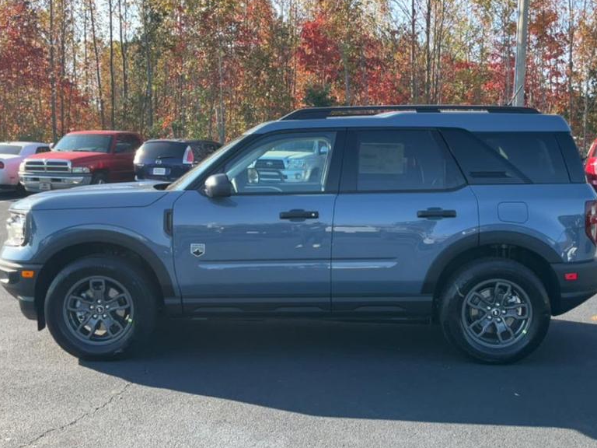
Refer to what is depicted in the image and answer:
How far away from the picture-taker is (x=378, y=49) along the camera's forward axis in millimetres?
32100

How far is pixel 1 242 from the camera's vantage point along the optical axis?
11317mm

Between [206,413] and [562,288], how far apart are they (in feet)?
9.35

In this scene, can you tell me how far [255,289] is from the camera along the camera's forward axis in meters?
5.36

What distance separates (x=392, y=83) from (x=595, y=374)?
28753 mm

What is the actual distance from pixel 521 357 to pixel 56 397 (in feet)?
11.1

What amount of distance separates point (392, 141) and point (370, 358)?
1718 mm

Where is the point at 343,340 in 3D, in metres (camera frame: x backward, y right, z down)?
(-6.14, 0.40, 1.01)

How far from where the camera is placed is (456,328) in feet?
17.6

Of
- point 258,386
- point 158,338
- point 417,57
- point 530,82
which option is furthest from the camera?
point 530,82

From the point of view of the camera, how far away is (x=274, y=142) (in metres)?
5.54

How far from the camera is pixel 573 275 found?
5337 mm

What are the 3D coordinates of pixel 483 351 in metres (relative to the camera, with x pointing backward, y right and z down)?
(-5.37, 1.42, 0.98)

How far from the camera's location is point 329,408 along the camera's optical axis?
4.54 metres

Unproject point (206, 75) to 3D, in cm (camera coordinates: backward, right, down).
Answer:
(-3048, -394, -638)

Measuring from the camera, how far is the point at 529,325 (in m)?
5.35

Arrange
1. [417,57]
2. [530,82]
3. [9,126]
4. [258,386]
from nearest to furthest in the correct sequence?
1. [258,386]
2. [417,57]
3. [530,82]
4. [9,126]

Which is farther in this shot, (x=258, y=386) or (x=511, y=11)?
(x=511, y=11)

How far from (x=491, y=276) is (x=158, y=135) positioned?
30538 mm

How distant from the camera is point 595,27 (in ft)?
99.9

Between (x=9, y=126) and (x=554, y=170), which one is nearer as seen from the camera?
(x=554, y=170)

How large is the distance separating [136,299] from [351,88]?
2974 cm

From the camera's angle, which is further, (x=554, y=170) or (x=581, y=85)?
(x=581, y=85)
